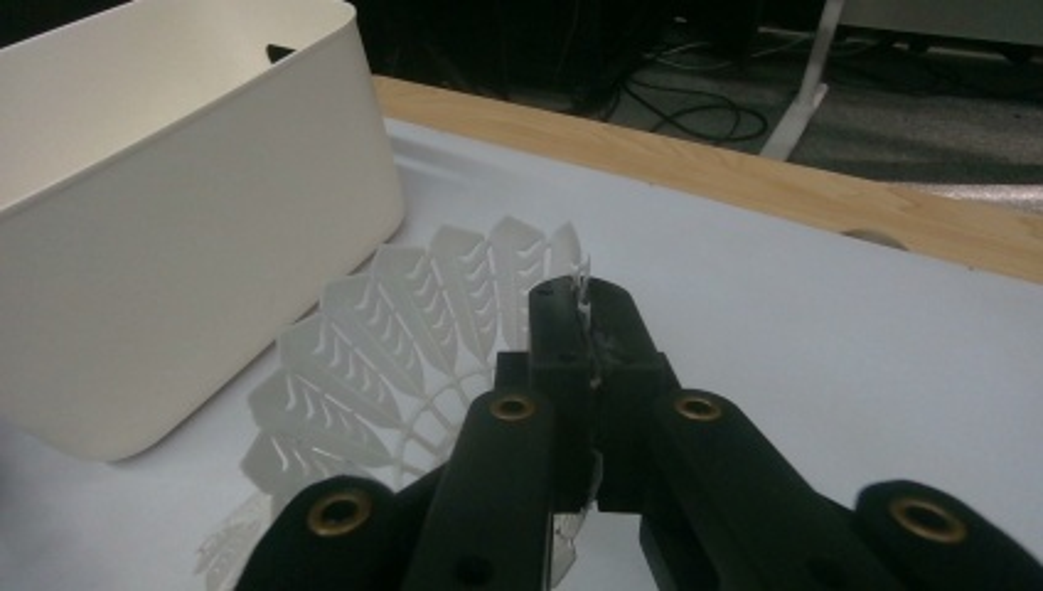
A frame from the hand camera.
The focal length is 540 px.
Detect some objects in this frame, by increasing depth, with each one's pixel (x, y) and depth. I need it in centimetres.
1. white plastic bin: [183, 180]; 23.5 cm
2. black cable: [935, 77]; 158.2 cm

